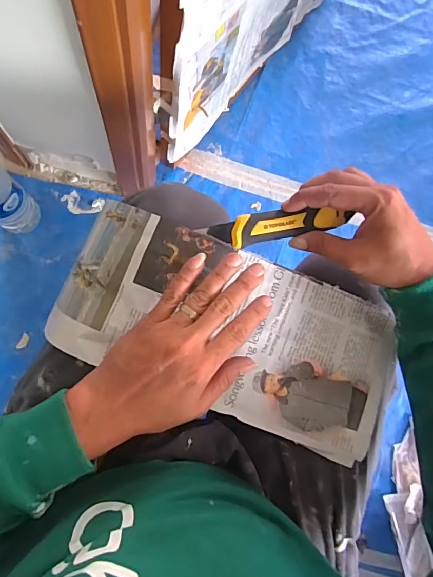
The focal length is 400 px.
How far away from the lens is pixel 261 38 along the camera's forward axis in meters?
0.733

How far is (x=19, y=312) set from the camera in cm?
78.3

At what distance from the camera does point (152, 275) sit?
0.386 meters

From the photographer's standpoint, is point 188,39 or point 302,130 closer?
point 188,39

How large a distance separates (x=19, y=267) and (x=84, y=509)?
0.564 metres

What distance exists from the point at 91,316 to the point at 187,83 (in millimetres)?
377

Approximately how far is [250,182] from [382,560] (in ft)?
2.530

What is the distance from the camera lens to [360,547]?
0.821 meters

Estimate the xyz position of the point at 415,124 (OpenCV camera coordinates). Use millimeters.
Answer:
(478, -396, 953)

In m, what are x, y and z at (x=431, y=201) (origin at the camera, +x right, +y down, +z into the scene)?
(0.498, -0.202, 0.933)

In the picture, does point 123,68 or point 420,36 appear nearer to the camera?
point 123,68

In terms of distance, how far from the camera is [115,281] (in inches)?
15.35

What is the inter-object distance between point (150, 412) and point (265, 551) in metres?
0.151

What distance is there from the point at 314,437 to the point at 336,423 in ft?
0.085

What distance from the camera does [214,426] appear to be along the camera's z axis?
0.439 meters

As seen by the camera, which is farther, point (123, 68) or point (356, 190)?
point (123, 68)

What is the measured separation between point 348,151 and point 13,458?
87.5 centimetres

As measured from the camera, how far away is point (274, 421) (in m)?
0.409

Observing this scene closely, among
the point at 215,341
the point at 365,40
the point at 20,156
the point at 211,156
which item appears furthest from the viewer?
the point at 365,40

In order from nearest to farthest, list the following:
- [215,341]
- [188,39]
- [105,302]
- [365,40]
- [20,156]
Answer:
1. [215,341]
2. [105,302]
3. [188,39]
4. [20,156]
5. [365,40]

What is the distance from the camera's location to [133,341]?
0.348 m

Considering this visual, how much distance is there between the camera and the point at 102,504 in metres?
0.350

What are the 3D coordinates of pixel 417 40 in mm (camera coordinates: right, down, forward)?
(504, -623, 976)
